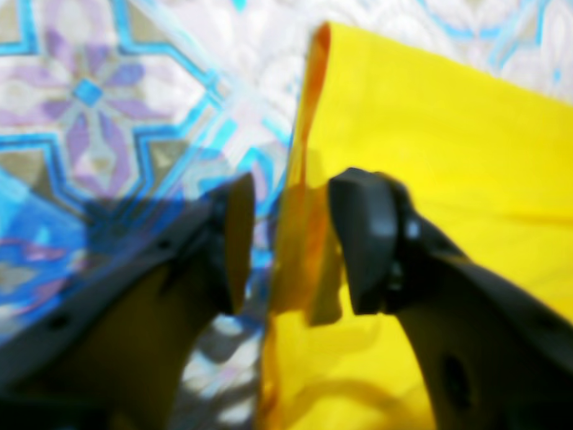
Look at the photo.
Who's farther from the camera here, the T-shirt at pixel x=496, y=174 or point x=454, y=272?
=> T-shirt at pixel x=496, y=174
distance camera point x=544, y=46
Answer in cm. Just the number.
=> 18.4
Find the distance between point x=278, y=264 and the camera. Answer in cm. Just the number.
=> 15.2
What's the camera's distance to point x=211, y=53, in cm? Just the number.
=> 14.5
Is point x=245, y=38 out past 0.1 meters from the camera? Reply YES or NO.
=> YES.
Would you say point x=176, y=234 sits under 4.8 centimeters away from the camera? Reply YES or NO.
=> NO.
